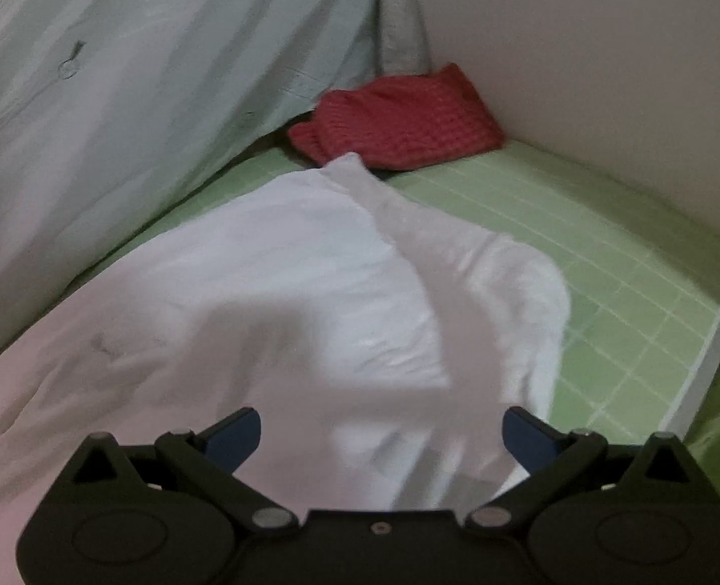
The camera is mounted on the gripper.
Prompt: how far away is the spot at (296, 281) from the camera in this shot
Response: Around 31.0 cm

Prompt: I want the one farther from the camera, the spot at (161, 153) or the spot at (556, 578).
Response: The spot at (161, 153)

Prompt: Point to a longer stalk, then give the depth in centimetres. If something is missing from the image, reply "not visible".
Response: not visible

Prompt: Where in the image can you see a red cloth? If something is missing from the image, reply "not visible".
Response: (400, 120)

